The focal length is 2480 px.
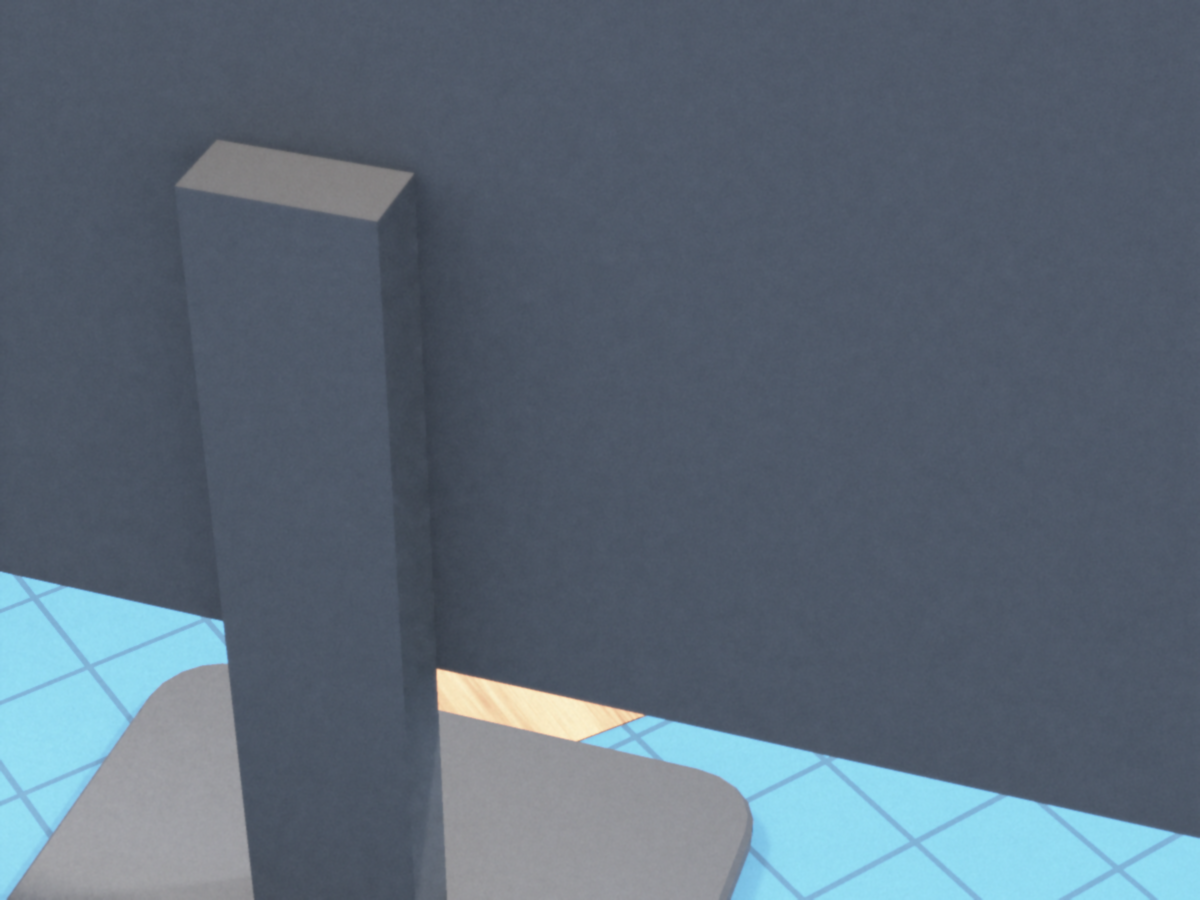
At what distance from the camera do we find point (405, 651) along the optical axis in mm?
700

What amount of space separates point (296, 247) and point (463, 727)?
0.918 ft

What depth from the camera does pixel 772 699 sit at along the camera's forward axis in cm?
69.9

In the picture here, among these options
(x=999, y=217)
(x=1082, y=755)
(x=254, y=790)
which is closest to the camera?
(x=999, y=217)

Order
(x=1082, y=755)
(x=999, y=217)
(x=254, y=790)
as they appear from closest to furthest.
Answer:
(x=999, y=217) < (x=1082, y=755) < (x=254, y=790)

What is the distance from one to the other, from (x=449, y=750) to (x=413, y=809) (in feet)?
0.384

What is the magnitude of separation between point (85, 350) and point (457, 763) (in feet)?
0.719

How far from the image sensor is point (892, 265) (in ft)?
1.986

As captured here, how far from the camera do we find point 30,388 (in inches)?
28.36

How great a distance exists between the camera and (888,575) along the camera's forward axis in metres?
0.660

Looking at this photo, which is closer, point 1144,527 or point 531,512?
point 1144,527

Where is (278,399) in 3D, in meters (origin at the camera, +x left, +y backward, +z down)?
(0.085, -0.657, -0.013)

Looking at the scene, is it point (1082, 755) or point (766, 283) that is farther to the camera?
point (1082, 755)

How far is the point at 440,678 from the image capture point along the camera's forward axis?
2.940ft

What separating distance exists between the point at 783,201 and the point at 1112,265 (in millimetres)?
80

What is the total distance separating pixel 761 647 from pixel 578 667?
5.8 cm

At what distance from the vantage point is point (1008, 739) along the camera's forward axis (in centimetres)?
68.0

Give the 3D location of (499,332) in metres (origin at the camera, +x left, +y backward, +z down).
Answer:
(0.026, -0.655, -0.031)

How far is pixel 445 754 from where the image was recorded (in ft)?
2.792

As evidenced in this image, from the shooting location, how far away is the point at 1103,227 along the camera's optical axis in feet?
1.908

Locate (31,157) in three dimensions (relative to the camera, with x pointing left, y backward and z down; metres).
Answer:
(0.154, -0.671, -0.079)

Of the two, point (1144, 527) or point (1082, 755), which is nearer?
point (1144, 527)

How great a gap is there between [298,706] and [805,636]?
0.497 ft
